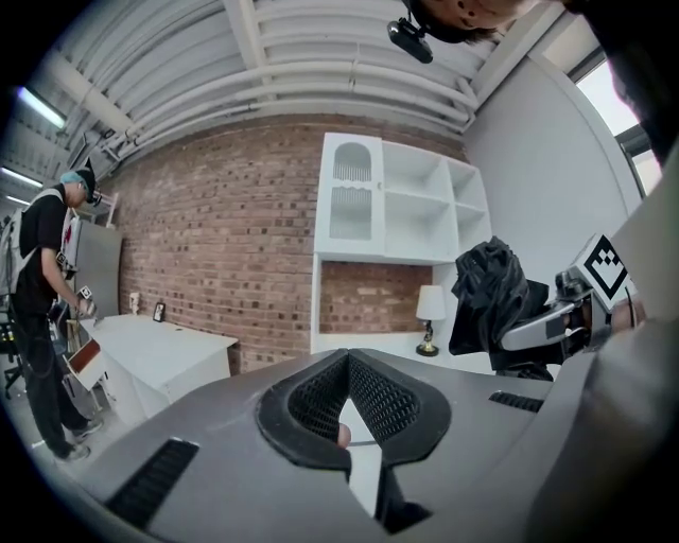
Quick one: the point at column 398, row 333 nearer the lens than the point at column 447, row 339?
no

Would you say the point at column 242, row 197 lies more than 200 centimeters from where the camera is?
no

What depth would a depth sensor at the camera report for the point at column 265, row 137?
around 97.3 centimeters

I'd like the distance from the camera to the point at column 449, row 232.
around 75.5 centimeters

